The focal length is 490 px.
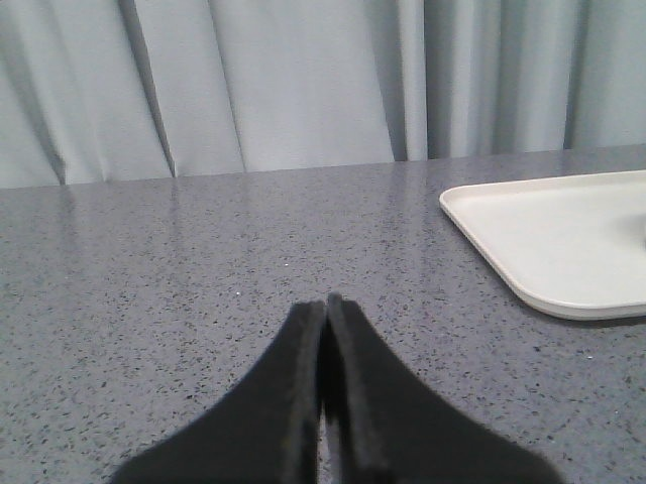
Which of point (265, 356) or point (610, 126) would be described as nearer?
point (265, 356)

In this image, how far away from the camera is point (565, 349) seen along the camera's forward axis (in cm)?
25.0

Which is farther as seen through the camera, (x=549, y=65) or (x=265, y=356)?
(x=549, y=65)

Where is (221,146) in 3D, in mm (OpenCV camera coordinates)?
(-121, -87, 587)

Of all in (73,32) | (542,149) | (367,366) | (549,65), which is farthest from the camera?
(542,149)

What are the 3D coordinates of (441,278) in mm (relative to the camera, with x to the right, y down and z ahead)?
(78, 39, 326)

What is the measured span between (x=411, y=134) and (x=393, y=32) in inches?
4.58

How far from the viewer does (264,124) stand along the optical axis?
1.905ft

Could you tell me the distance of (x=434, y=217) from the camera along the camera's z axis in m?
0.43

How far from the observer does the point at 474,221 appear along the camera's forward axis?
41.0cm

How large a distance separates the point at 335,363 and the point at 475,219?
0.35m

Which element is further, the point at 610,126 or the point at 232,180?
the point at 610,126

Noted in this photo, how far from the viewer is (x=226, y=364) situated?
0.843 ft

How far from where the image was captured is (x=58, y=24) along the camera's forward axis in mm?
516

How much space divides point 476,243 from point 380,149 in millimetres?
277

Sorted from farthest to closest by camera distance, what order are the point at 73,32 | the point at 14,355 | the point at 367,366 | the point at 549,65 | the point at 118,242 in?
the point at 549,65, the point at 73,32, the point at 118,242, the point at 14,355, the point at 367,366

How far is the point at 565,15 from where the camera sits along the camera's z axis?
0.55 meters

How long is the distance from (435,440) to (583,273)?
299mm

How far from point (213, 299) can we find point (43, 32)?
38.6 centimetres

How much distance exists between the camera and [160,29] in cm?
52.2

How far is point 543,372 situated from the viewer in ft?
0.77

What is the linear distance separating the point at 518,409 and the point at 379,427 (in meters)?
0.18

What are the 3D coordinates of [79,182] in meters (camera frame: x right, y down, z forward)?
(-0.296, -0.046, 0.604)
